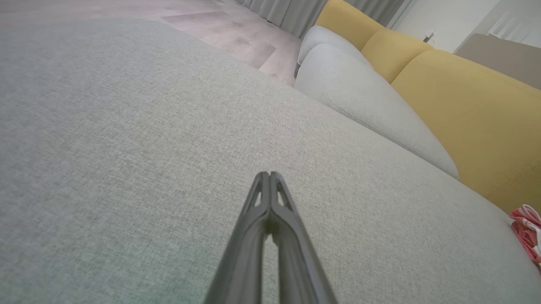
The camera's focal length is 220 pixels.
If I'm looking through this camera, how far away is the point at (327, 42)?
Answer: 1.554 m
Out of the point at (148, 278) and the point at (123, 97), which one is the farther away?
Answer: the point at (123, 97)
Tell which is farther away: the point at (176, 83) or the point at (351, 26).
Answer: the point at (351, 26)
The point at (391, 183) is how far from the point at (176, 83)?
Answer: 0.290 m
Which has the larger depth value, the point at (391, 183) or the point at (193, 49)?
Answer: the point at (193, 49)
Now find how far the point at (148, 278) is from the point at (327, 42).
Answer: 1.738 m
